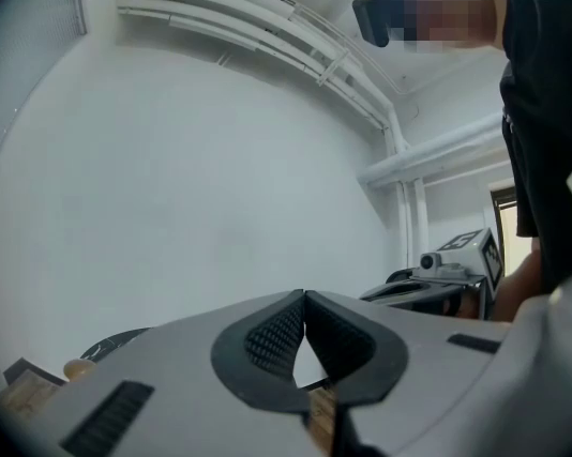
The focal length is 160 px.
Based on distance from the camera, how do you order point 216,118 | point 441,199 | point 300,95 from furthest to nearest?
point 300,95
point 441,199
point 216,118

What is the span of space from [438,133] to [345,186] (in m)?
1.13

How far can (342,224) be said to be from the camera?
4.604 feet

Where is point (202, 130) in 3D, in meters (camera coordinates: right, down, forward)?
(-0.582, -0.653, 0.932)

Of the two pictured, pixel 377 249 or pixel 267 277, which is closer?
pixel 267 277

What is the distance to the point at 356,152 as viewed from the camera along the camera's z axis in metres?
1.62

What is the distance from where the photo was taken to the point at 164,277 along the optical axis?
0.79m

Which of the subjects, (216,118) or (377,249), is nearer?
(216,118)

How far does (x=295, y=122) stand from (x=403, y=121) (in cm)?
130.5

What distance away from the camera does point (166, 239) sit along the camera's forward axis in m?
0.82

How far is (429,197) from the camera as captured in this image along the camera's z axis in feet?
4.07

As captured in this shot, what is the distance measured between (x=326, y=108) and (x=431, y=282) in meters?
1.97

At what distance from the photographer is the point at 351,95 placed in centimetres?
122.1

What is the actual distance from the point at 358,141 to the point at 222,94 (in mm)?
1546

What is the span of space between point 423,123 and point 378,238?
137.9cm

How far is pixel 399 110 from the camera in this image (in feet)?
4.50

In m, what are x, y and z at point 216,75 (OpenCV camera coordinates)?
(-0.622, -1.253, 0.970)

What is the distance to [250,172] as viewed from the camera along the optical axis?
41.99 inches

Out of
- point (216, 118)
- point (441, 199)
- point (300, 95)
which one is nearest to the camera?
point (216, 118)

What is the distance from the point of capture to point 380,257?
1.63m

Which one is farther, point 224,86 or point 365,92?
point 365,92

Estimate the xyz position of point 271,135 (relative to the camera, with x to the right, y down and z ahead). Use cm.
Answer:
(-12.8, -73.8, 116.3)

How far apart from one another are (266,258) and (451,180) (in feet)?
5.96
